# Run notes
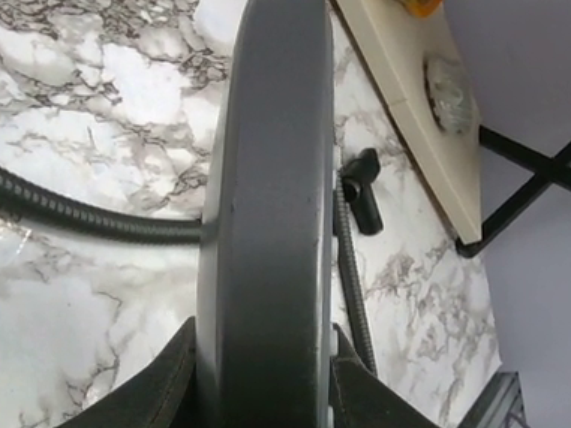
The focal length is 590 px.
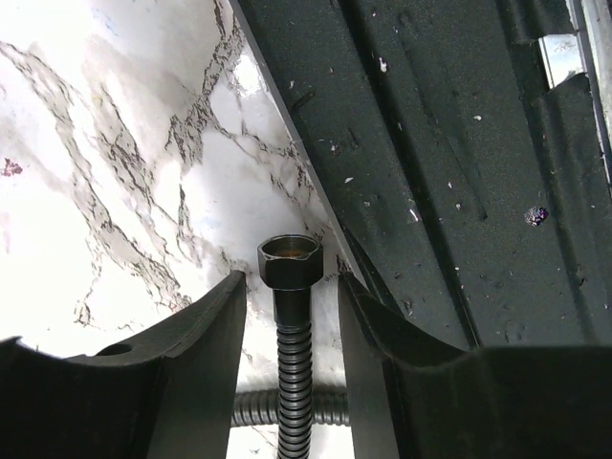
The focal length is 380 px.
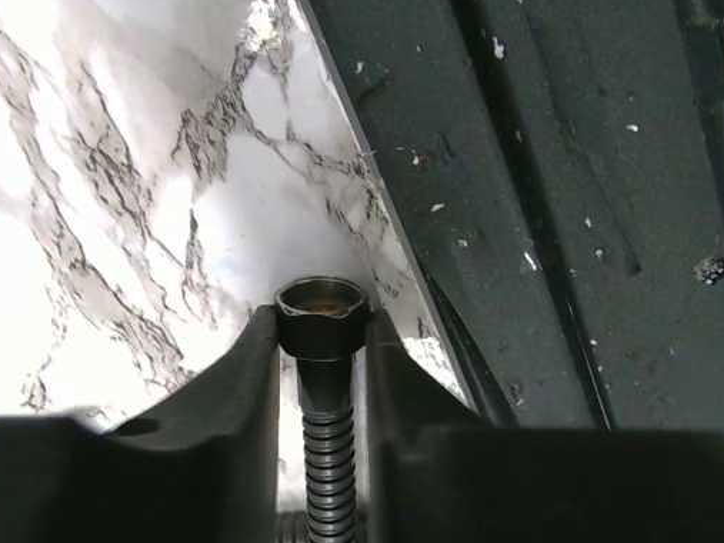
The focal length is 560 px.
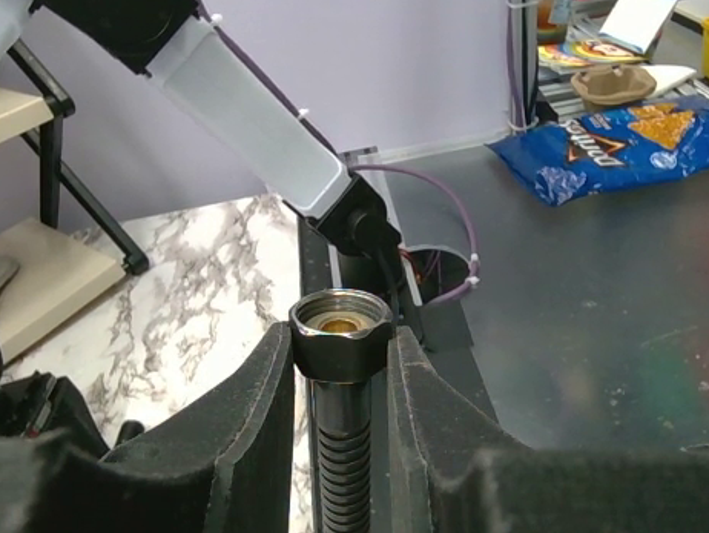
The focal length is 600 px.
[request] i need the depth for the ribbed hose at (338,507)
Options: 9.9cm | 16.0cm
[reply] 16.0cm
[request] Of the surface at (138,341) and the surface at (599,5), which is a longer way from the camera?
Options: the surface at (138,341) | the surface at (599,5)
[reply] the surface at (599,5)
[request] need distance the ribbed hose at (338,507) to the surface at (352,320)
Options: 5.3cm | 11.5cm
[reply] 5.3cm
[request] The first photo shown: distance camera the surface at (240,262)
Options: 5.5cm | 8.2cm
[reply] 8.2cm
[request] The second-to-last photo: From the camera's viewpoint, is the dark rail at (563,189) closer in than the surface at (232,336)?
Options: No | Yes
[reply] Yes
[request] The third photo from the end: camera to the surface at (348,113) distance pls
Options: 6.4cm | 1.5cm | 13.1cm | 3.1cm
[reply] 13.1cm
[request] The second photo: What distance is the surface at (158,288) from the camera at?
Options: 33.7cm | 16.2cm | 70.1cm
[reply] 16.2cm
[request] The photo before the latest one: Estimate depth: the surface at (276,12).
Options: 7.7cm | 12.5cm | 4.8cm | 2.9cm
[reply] 12.5cm
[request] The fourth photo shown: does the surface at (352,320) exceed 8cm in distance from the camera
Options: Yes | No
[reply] Yes
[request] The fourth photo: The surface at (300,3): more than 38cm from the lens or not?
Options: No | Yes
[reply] Yes
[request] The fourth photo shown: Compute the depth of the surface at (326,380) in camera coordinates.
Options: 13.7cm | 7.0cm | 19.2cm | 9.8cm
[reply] 13.7cm
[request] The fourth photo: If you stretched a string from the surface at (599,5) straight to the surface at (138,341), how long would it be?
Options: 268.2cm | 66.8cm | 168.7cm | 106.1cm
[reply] 106.1cm
